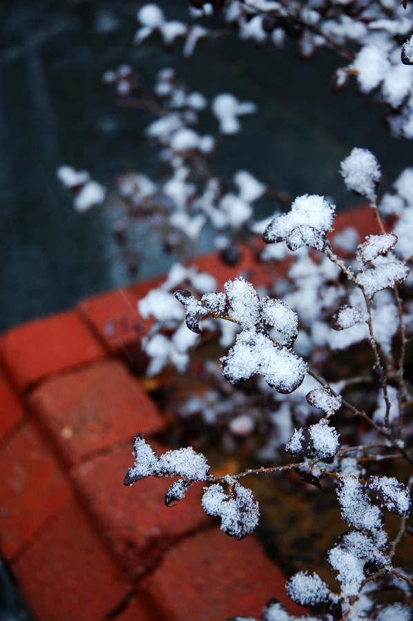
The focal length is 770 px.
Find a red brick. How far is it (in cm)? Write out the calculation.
Position in the image: (136, 508)
Edge pixels: (85, 463), (173, 541)
Size in pixels = √((173 − 85)² + (541 − 463)²) = 118 px
Physical size ≈ 8.5 cm
Depth = focal length × physical size / size in pixels = 770 × 8.5 / 118 = 55.5 cm
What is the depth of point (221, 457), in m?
0.662
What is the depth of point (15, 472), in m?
0.625
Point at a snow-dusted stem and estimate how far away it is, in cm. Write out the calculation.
Position in the image: (377, 360)
Edge pixels: (362, 287), (388, 425)
Size in pixels = √((388 − 362)² + (425 − 287)²) = 140 px
Physical size ≈ 7.3 cm
Depth = focal length × physical size / size in pixels = 770 × 7.3 / 140 = 40.1 cm
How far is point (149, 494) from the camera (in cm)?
56.2
